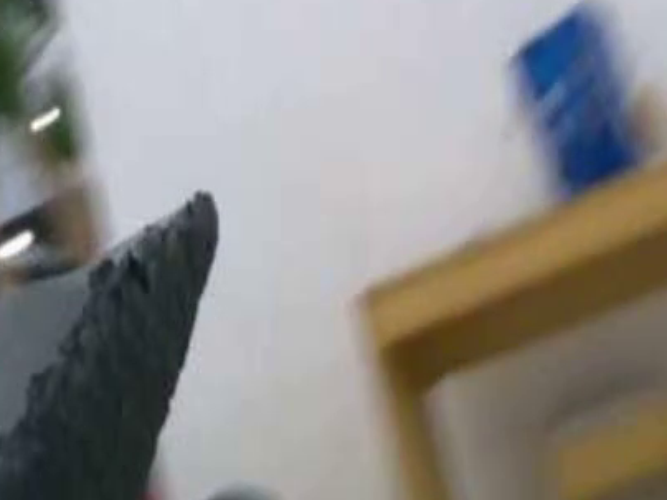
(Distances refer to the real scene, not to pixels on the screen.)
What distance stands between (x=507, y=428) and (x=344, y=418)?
46.4 centimetres

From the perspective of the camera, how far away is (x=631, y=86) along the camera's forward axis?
207.0 centimetres

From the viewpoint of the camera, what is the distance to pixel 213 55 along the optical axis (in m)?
2.492

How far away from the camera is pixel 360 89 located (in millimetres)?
2330

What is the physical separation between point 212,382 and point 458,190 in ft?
2.781

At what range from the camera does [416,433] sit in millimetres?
1950

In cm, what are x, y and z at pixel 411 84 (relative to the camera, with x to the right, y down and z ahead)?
(22.9, -35.4, 227.5)

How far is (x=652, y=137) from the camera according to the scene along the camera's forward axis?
2.026 metres

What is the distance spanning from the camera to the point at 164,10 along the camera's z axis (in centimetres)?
254.9

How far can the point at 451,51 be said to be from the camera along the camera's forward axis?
7.327 feet

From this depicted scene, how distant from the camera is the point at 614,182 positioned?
173.0cm

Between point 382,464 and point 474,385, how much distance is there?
30.8 cm

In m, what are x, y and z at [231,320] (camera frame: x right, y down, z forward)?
(-0.283, 0.154, 2.461)

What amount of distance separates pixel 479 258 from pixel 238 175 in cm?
91.8

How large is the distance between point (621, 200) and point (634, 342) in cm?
49.5

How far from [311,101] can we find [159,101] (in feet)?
1.591

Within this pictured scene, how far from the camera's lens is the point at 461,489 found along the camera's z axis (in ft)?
7.382

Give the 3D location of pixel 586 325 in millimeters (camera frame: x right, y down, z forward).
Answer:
(696, 156, 2130)
